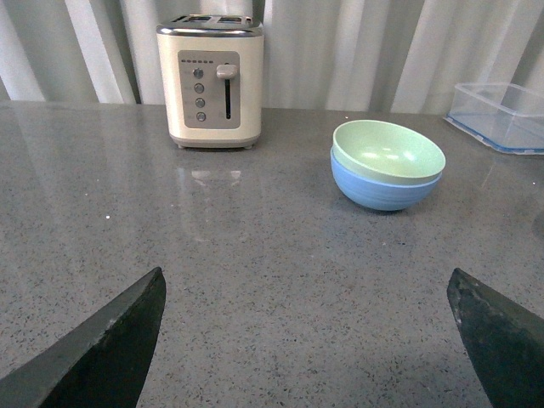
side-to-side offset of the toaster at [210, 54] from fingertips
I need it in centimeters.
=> Looks like 9.2 cm to the left.
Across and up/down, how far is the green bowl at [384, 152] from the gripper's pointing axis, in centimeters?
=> Shift 15.1 cm to the right and 10.1 cm down.
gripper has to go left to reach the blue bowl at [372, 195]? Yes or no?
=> No.
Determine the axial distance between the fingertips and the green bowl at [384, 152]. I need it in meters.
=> 0.377 m along the approach axis.
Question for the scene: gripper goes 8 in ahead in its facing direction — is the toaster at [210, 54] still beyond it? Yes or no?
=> Yes.
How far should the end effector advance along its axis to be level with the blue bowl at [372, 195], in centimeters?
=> 26.5 cm.
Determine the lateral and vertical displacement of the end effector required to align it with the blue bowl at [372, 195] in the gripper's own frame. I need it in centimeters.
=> In the tool frame, pointing the fingers straight at the blue bowl at [372, 195] calls for a shift of 10.7 cm to the right and 11.0 cm down.
